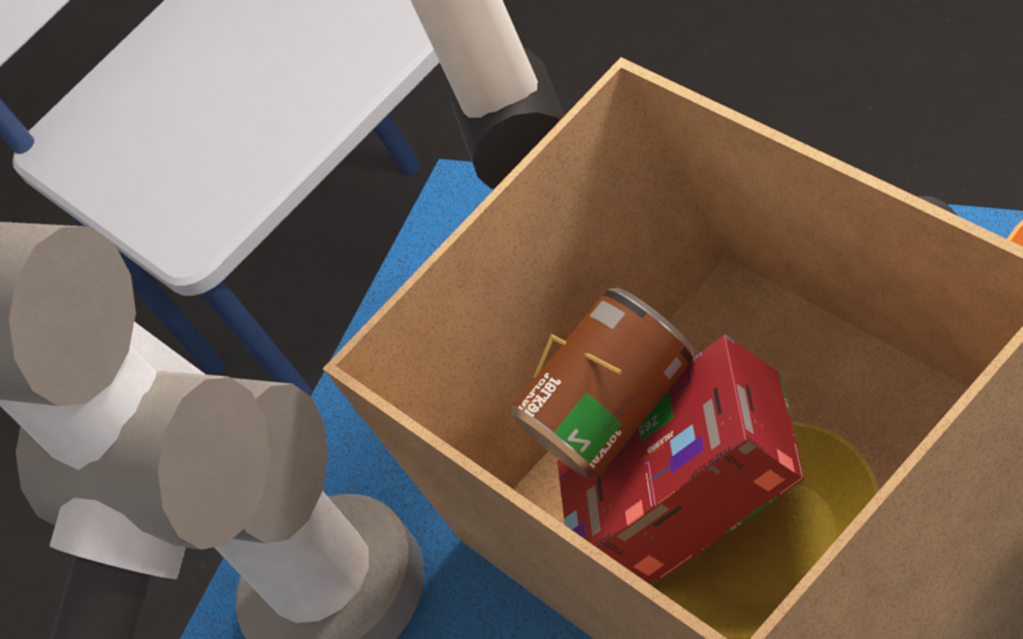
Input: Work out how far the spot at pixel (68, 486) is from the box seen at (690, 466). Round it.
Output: Approximately 39 cm.
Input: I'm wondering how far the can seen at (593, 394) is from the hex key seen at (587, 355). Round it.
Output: Close to 3 cm.
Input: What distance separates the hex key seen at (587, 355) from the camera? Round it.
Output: Around 150 cm.
